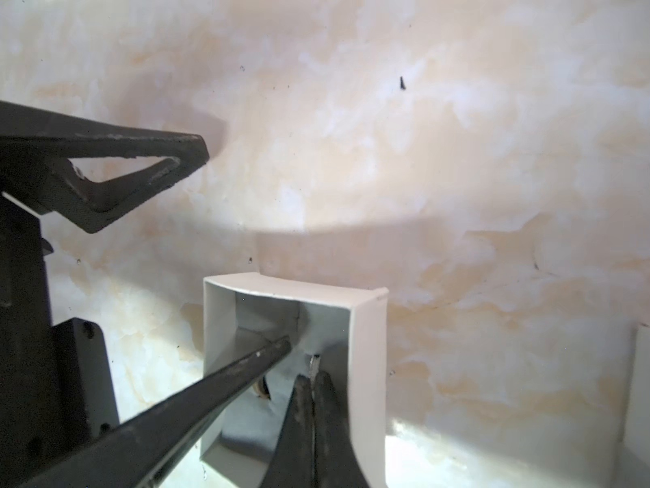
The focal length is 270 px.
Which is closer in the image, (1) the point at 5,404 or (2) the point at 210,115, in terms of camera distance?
(1) the point at 5,404

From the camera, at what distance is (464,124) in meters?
0.116

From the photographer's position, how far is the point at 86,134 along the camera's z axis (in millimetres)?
103

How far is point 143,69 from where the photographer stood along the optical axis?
0.173 metres

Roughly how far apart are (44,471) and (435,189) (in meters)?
0.142

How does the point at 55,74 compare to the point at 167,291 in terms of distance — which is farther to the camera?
the point at 55,74

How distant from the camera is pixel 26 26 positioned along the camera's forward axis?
0.216m

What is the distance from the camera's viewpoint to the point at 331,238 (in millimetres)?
131

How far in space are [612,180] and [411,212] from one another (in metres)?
0.068

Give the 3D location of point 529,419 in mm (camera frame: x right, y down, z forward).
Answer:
(76, 61, 107)

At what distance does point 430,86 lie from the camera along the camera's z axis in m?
0.120

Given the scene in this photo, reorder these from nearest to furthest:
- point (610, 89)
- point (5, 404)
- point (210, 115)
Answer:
1. point (5, 404)
2. point (610, 89)
3. point (210, 115)

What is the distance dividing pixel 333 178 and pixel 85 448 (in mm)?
118

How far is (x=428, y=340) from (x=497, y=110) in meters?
0.092

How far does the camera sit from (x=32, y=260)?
107mm

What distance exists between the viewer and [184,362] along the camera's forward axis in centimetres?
15.6

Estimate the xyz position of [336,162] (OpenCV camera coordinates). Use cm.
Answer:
(0.5, -3.7, 13.2)
